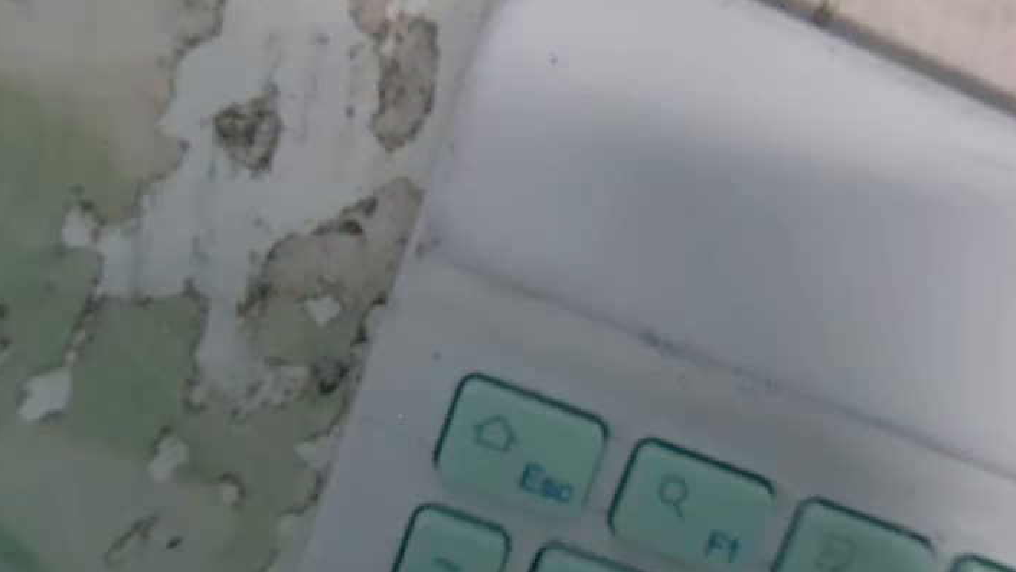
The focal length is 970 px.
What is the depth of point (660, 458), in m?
0.085
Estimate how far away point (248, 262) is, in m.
0.085
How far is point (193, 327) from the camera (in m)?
0.086
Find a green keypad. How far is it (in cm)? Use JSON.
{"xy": [518, 448], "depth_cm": 8.4}
